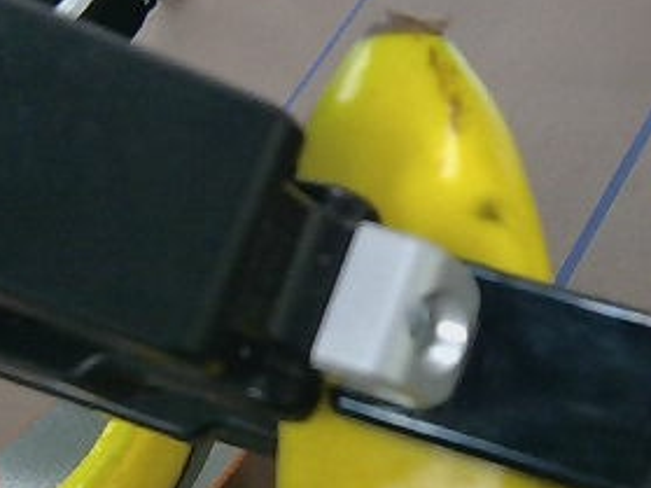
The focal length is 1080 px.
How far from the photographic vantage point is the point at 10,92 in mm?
113

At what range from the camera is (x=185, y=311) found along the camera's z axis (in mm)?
112

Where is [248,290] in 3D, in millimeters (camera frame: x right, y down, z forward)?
(-8, 5, 116)

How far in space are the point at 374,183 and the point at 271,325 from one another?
0.103ft

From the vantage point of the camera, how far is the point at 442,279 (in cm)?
12.4

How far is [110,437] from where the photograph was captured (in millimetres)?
725

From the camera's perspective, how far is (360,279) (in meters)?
0.123

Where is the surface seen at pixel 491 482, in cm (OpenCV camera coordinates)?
(2.1, 3.0, 13.4)

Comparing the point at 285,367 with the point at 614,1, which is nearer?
the point at 285,367

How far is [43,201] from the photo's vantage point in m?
0.113

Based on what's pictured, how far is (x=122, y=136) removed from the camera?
0.372 feet

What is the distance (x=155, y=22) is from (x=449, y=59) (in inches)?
48.46

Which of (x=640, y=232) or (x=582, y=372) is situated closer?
(x=582, y=372)

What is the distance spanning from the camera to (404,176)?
0.143 m

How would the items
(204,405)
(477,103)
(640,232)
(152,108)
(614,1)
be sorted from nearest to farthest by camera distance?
1. (152,108)
2. (477,103)
3. (204,405)
4. (640,232)
5. (614,1)

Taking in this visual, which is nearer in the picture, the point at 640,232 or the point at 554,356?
the point at 554,356

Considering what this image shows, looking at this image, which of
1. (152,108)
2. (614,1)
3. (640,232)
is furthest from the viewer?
(614,1)

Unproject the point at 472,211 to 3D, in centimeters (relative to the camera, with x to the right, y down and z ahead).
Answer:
(1.9, -0.4, 14.0)

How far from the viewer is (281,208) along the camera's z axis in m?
0.118

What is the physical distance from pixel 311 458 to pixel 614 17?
0.708m

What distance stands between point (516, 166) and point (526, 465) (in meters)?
0.042
